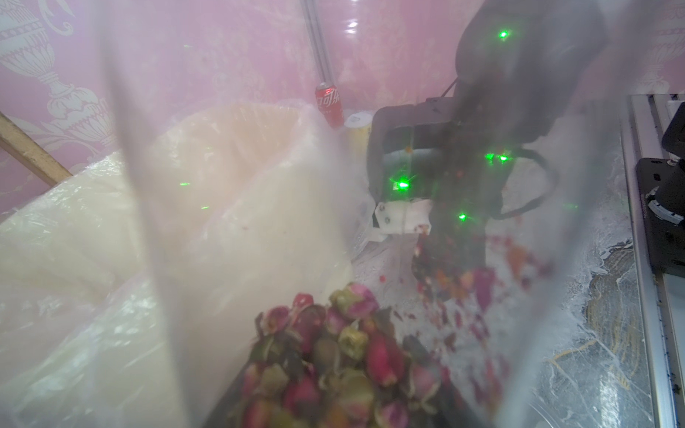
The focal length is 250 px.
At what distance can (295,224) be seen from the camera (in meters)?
0.140

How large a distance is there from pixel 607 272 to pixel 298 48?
82.0cm

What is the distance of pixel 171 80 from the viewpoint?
19.39 inches

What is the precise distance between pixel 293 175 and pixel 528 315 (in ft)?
1.007

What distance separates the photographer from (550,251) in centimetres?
33.2

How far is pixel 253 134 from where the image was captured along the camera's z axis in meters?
0.242

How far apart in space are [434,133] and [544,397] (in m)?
0.267

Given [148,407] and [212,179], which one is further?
[212,179]

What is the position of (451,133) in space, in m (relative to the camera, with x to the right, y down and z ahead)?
(0.079, -0.055, 0.181)

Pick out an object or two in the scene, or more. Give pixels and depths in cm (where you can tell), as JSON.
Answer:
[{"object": "held jar", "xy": [141, 220], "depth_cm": 25.8}, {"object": "dried flower tea", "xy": [333, 366]}]

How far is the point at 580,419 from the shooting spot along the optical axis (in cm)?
23.3

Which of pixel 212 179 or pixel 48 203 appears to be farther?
pixel 212 179

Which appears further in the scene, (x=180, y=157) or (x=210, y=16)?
(x=210, y=16)

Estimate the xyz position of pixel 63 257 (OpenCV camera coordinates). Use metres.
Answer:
(-0.230, 0.033, 0.202)

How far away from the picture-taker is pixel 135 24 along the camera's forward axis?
431 millimetres

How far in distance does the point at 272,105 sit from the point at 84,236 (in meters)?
0.202

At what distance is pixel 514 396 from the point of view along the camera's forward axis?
9.72 inches

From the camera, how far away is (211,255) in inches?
4.29
